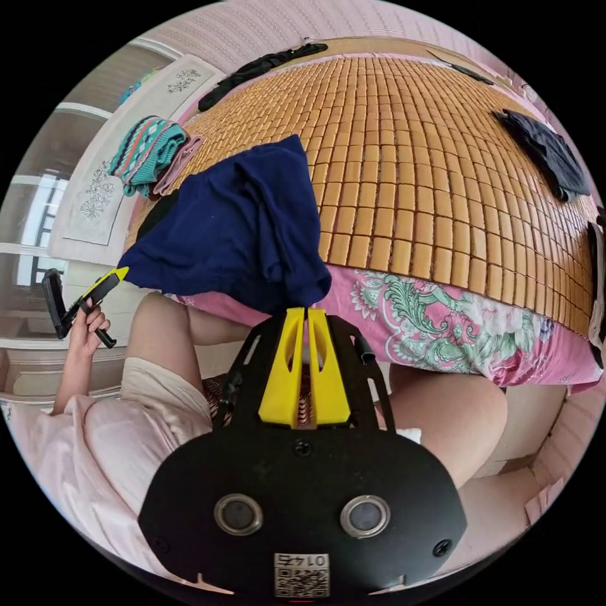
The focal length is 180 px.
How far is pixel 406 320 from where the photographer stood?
0.580 ft

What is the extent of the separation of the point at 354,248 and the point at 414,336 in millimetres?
123

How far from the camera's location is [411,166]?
0.162 meters

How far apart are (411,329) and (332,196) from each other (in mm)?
195

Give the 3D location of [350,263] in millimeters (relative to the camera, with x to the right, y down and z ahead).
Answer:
(53, -52, 196)

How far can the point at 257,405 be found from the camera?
0.060m

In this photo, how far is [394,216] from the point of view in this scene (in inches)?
6.95

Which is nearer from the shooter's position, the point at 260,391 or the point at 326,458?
the point at 326,458

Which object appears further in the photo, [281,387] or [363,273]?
[363,273]

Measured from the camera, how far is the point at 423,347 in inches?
6.88

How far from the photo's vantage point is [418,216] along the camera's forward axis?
164 millimetres

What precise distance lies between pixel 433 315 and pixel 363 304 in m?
0.082

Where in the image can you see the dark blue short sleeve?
(240, 228)

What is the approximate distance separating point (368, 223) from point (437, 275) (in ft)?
0.331

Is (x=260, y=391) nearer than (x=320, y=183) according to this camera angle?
Yes

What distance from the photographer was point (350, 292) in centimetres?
20.0

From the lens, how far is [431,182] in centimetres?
15.3

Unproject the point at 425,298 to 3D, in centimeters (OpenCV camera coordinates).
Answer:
(13.2, -1.1, 16.6)
